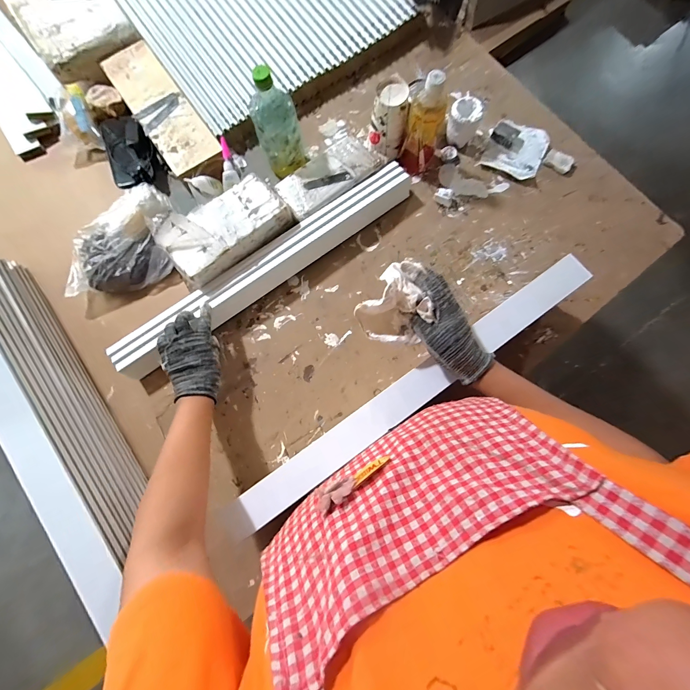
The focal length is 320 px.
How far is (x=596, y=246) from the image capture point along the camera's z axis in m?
0.674

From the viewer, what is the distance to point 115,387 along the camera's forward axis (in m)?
0.602

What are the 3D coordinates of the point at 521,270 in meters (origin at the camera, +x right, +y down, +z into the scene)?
(0.367, -0.154, 0.664)

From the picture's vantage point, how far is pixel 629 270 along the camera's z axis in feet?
2.178

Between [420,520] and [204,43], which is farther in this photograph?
[204,43]

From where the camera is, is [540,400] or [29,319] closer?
[540,400]

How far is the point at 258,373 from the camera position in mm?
620

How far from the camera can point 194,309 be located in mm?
579

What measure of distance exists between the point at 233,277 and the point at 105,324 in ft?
0.952

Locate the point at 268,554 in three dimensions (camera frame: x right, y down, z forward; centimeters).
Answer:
(-6.1, 16.8, 25.7)

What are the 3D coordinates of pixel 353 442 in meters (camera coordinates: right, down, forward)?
(0.013, 0.143, 0.471)

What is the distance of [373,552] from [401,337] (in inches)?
11.20

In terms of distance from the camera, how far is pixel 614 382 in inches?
61.18

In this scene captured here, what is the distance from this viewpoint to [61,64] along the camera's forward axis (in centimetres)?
68.4

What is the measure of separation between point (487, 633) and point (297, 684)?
3.99 inches

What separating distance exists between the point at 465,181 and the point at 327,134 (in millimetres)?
331

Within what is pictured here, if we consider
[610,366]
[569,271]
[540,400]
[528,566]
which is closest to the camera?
[528,566]

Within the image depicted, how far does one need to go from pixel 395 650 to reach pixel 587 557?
0.361ft

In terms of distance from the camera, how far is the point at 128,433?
58.7 centimetres

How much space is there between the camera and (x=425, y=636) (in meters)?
0.165

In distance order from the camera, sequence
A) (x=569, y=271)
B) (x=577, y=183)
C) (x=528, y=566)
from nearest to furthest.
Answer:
(x=528, y=566) → (x=569, y=271) → (x=577, y=183)

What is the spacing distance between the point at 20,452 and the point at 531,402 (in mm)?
656

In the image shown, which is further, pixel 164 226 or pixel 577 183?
pixel 577 183
